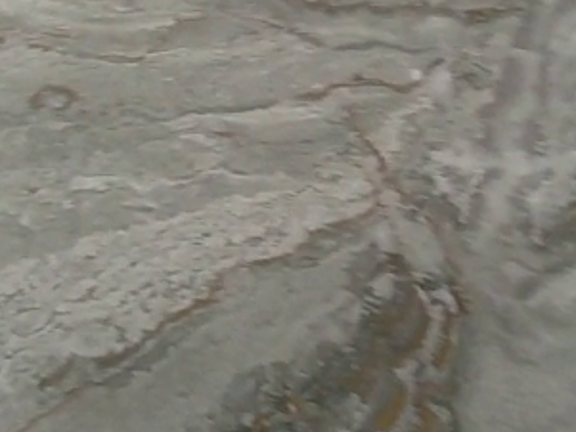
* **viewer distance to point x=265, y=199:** 22.8 centimetres
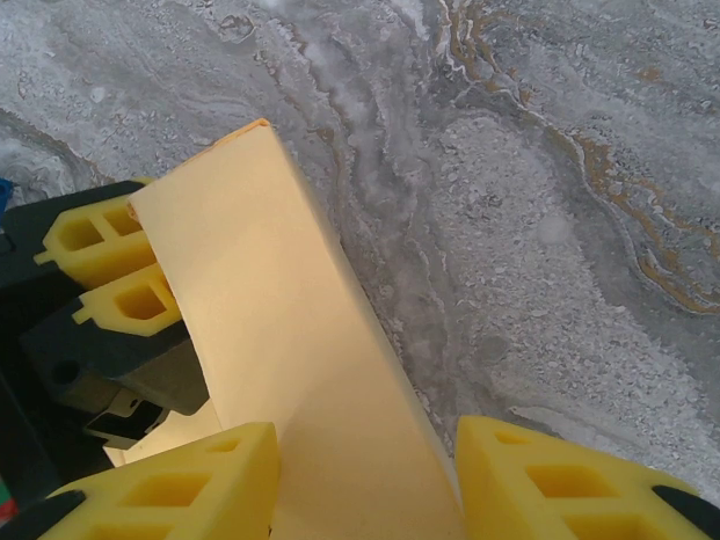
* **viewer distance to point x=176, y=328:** 11.6 centimetres
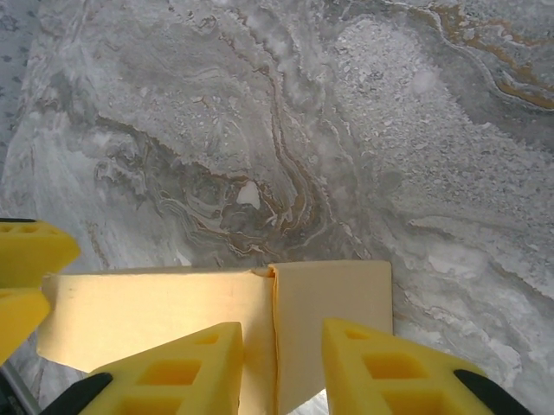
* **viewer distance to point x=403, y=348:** 7.3 centimetres
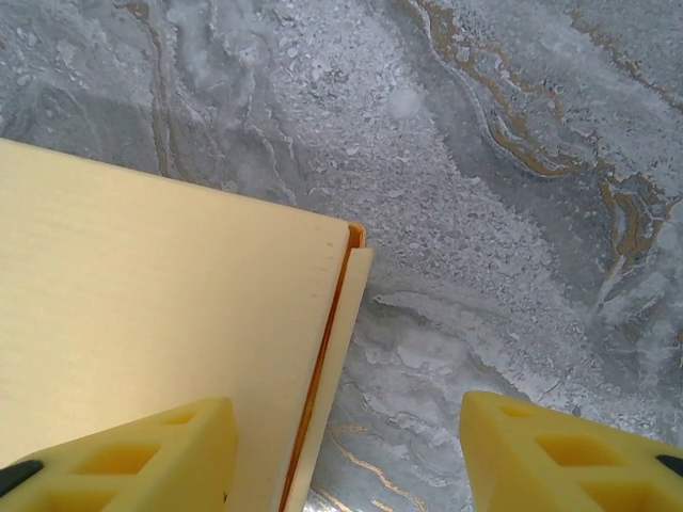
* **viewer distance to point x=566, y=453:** 7.3 centimetres
